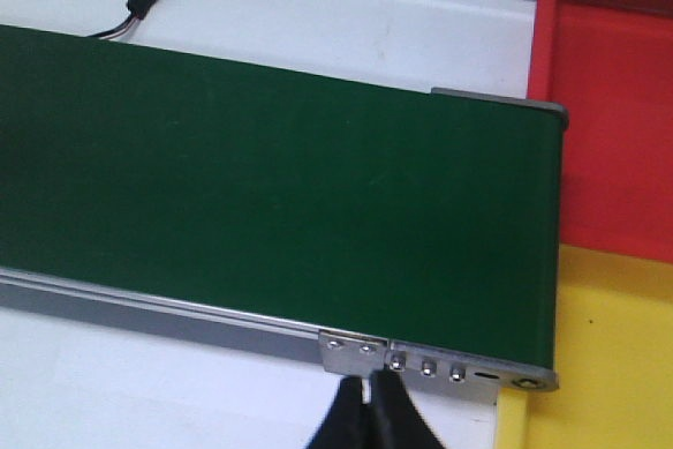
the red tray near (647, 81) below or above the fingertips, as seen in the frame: above
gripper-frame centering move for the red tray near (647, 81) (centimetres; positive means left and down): -20, -5
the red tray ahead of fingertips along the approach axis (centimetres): 35
